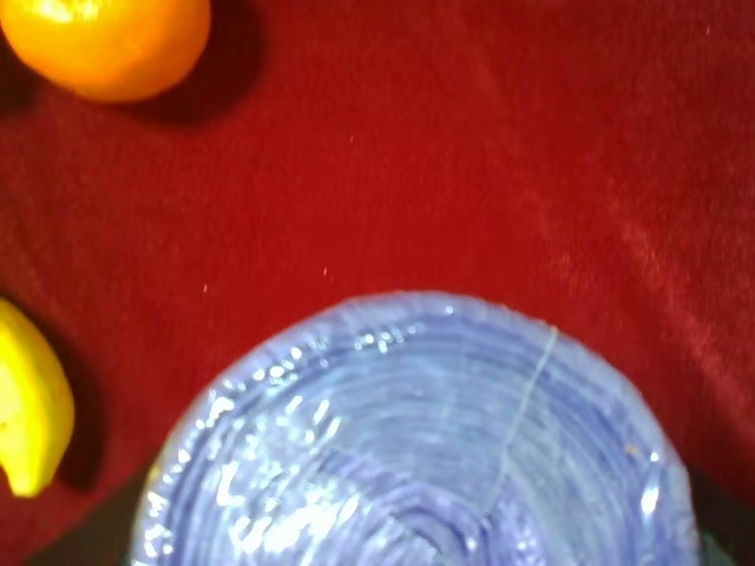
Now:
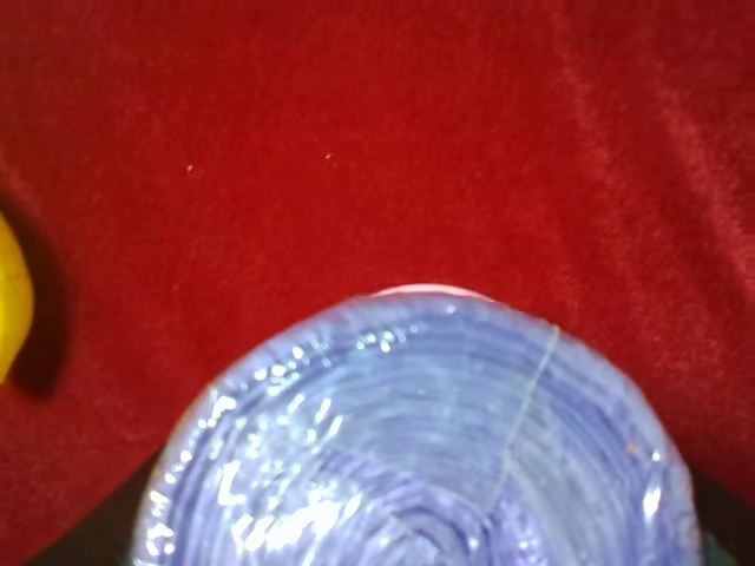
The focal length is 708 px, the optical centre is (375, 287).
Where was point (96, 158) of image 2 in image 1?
[122, 282]
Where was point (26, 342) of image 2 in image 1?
[69, 445]
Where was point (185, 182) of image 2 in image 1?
[200, 298]
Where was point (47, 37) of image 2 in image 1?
[76, 182]
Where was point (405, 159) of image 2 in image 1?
[388, 267]
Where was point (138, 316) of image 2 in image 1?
[164, 417]
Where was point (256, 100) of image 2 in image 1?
[257, 225]
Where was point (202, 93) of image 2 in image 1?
[211, 222]
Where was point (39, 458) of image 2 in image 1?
hidden
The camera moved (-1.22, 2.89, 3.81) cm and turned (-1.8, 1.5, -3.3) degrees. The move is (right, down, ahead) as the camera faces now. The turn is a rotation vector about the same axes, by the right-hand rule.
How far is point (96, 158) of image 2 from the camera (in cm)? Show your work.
In image 1: (122, 282)
Lens distortion: small
Corrected for the turn = (122, 282) rotated by (1.8, -1.5, 3.3) degrees = (102, 244)
Disparity in y = 244 − 158 = 86 px
Pixels from centre = 244 − 287 = -43 px
Depth = (focal length × move down − pixels from centre × move ahead) ÷ disparity = (708 × 2.89 − (-43) × 3.81) ÷ 86 = (2046.12 − (-163.83)) ÷ 86 = 2209.95 ÷ 86 = 25.7 cm
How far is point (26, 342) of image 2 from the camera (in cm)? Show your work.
In image 1: (69, 445)
Lens distortion: small
Corrected for the turn = (69, 445) rotated by (1.8, -1.5, 3.3) degrees = (41, 405)
Disparity in y = 405 − 342 = 63 px
Pixels from centre = 405 − 287 = 118 px
Depth = (focal length × move down − pixels from centre × move ahead) ÷ disparity = (708 × 2.89 − 118 × 3.81) ÷ 63 = (2046.12 − 449.58) ÷ 63 = 1596.54 ÷ 63 = 25.3 cm
